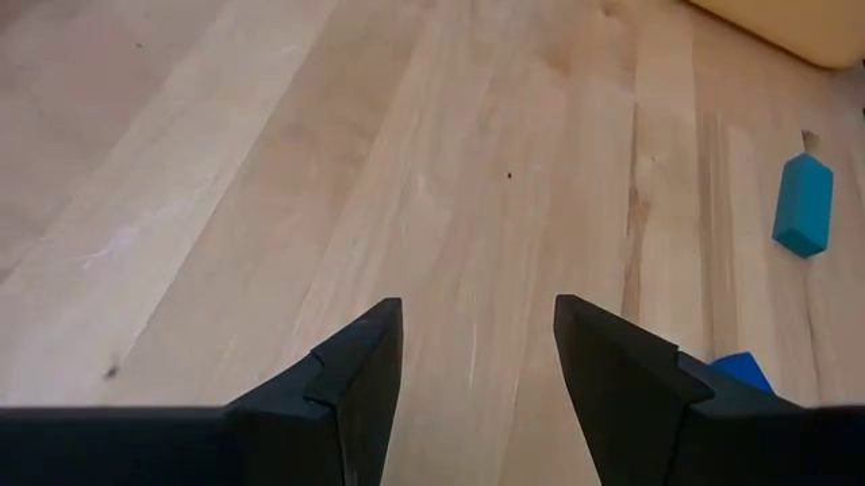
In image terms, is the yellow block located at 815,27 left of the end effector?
no
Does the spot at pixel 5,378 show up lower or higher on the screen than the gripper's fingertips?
lower
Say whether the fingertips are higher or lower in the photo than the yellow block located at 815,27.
lower
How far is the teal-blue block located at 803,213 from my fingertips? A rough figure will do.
26 cm
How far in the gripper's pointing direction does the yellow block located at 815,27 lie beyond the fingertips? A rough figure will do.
27 cm
